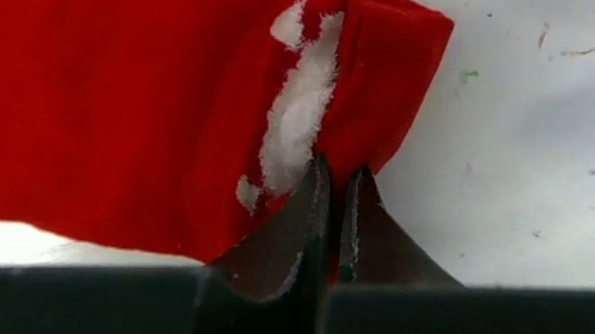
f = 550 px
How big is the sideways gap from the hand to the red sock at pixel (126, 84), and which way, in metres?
left 0.053 metres
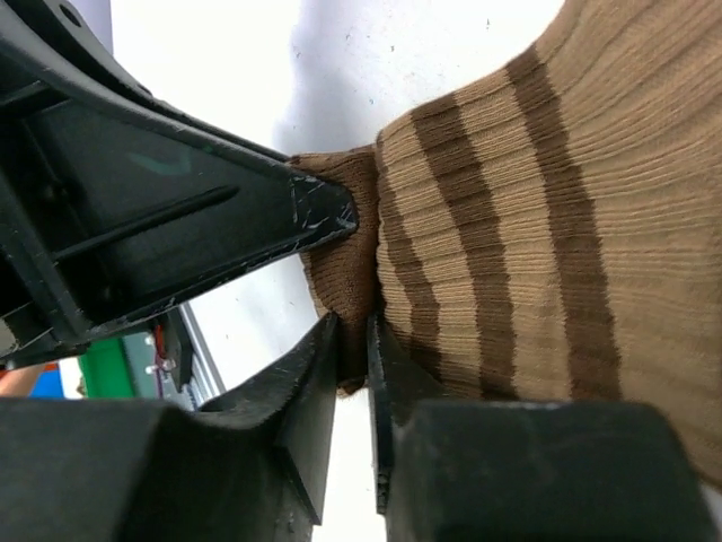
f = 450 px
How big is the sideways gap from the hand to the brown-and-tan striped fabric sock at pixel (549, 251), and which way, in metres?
right 0.042 metres
